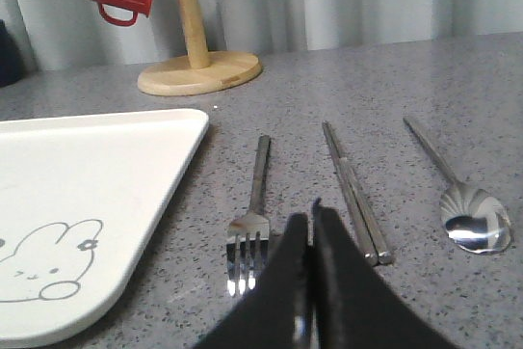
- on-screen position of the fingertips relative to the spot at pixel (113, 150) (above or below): below
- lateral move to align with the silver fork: left: 3.6 cm
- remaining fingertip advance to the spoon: 13.1 cm
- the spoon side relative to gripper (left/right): right
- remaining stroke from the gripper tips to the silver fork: 12.7 cm
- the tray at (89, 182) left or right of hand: left
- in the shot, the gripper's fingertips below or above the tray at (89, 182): below
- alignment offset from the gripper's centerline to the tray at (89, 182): left: 16.5 cm, down: 10.0 cm
